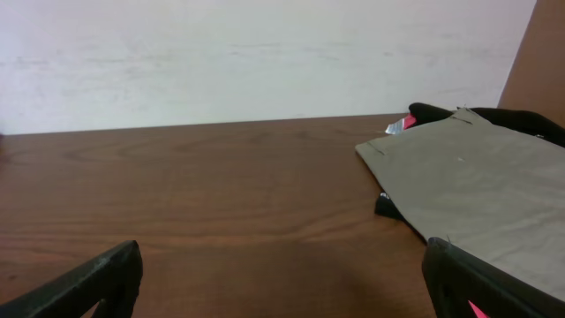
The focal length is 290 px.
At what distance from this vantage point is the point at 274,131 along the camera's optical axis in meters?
0.567

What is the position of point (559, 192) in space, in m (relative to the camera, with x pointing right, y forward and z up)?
(0.356, 0.362, -0.044)

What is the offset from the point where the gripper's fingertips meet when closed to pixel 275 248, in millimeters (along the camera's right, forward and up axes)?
(-4, 219, -64)

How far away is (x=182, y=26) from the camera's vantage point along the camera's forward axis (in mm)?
511

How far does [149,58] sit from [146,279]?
0.411m

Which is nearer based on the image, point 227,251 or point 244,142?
point 227,251

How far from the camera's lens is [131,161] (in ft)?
1.579

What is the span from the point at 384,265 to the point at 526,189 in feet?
0.785

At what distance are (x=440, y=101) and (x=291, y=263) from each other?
53.6 cm

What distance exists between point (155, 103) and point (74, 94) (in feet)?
0.505

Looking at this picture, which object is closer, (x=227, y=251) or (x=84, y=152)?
(x=227, y=251)

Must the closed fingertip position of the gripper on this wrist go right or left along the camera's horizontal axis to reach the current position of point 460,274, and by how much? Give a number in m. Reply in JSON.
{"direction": "right", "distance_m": 0.049}

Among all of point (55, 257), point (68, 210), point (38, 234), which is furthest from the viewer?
point (68, 210)

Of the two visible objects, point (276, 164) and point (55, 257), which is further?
point (276, 164)

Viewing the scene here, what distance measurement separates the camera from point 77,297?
0.067m

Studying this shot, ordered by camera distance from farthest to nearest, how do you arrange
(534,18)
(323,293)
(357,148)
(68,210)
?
(534,18)
(357,148)
(68,210)
(323,293)

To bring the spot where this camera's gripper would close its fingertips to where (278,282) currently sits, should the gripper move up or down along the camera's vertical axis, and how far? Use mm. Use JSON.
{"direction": "down", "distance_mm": 86}

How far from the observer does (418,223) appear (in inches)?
13.07

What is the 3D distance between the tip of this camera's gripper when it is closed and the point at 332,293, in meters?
0.199

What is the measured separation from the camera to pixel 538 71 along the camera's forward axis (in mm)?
545

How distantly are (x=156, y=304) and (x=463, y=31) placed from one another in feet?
2.220

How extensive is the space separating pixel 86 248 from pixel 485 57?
2.502 ft

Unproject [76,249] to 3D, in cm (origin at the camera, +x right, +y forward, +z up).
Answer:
(-22.8, 31.8, -10.3)

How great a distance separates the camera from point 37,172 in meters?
0.459

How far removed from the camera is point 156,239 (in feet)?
1.076

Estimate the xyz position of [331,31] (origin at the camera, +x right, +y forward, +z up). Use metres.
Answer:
(0.097, 0.538, 0.238)

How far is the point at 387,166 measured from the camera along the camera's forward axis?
435 millimetres
